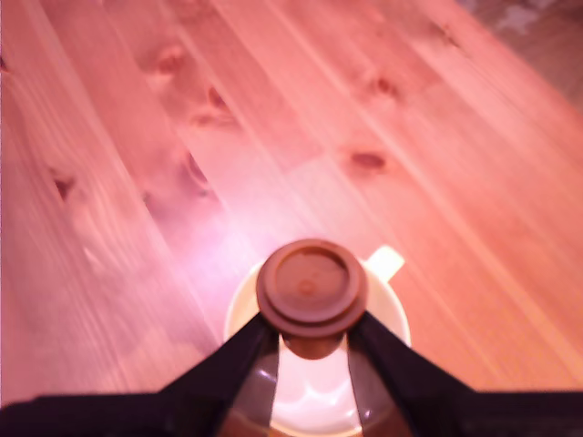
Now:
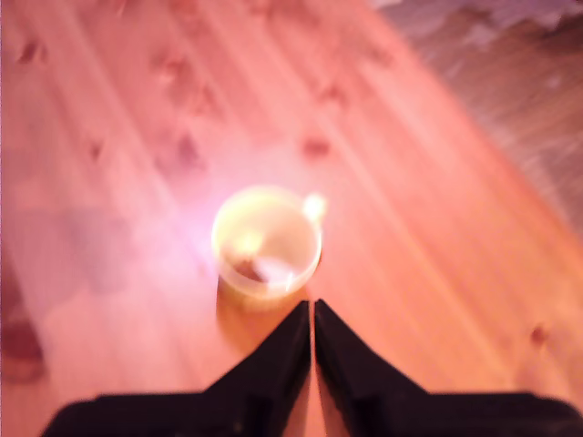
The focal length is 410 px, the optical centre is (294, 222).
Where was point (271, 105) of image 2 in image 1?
[300, 104]
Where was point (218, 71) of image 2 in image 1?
[228, 65]
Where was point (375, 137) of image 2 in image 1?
[447, 139]
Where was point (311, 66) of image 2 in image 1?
[351, 50]
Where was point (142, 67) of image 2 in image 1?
[128, 67]
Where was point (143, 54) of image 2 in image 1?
[130, 49]
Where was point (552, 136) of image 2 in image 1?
out of view
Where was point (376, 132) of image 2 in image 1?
[447, 132]
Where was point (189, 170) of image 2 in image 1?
[192, 202]
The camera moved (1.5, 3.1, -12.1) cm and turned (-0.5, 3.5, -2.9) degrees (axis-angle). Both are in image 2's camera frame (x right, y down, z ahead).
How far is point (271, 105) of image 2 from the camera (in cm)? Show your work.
In image 1: (300, 104)
Lens distortion: small
Corrected for the turn = (300, 104) rotated by (0.5, -3.5, 2.9) degrees = (281, 100)
Parallax in x = 281 - 271 = 10 px
Pixels from centre = 281 - 294 = -13 px
Depth = (focal length · move right - pixels from centre · move ahead) / parallax = (410 · 1.5 - (-13) · (-12.1)) / 10 = (615 - 157.3) / 10 = 457.7 / 10 = 45.8 cm
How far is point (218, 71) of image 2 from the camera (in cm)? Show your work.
In image 1: (228, 65)
Lens distortion: small
Corrected for the turn = (228, 65) rotated by (0.5, -3.5, 2.9) degrees = (210, 55)
Parallax in y = 55 - 71 = -16 px
Pixels from centre = 55 - 222 = -167 px
Depth = (focal length · move down - pixels from centre · move ahead) / parallax = (410 · 3.1 - (-167) · (-12.1)) / (-16) = (1271 - 2020.7) / (-16) = -749.7 / (-16) = 46.9 cm
